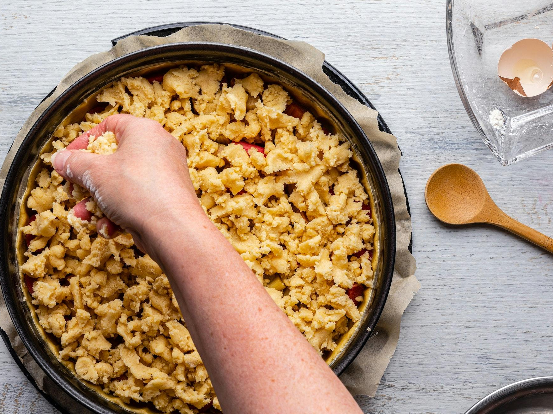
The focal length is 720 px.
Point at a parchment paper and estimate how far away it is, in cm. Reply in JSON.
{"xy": [384, 150], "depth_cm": 50.8}
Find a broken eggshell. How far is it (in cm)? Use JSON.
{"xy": [528, 67], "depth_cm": 52.5}
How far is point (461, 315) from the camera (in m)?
0.529
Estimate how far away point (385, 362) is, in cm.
50.5
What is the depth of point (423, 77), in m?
0.530
